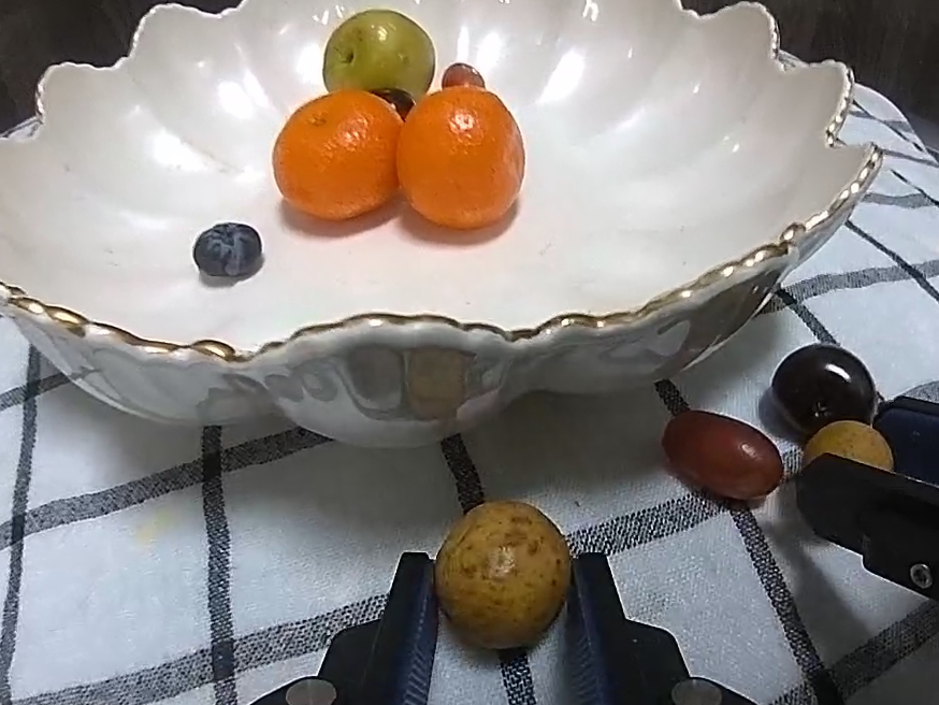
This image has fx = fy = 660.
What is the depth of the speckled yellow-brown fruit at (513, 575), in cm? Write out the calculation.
Actual size ≈ 2.5 cm
Edge pixels: (434, 575), (571, 575)
Apparent size = 571 - 434 = 137 px
Distance = focal length * actual size / apparent size = 660 * 2.5 / 137 = 12.0 cm
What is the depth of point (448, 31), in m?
0.277
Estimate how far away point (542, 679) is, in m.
0.124
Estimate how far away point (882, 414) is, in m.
0.137
